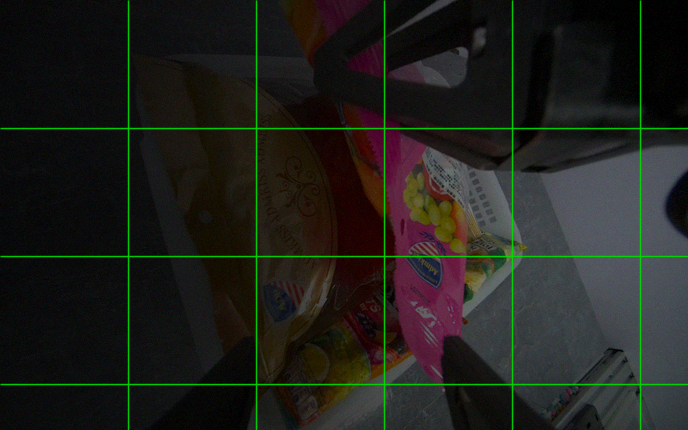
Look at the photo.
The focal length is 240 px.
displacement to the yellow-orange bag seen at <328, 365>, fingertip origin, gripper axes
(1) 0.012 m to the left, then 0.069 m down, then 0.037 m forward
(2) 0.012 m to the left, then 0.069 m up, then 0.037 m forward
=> (1)
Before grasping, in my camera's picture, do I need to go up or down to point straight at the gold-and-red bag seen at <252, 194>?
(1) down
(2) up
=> (2)
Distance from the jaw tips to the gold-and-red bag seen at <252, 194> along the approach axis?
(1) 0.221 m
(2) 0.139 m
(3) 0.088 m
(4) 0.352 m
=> (3)
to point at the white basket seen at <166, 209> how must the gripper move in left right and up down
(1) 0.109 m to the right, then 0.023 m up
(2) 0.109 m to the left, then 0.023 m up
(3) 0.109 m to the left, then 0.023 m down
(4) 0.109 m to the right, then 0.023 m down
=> (2)
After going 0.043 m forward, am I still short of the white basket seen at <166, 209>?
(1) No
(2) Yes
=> (2)
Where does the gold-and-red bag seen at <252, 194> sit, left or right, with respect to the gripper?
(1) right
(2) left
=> (2)
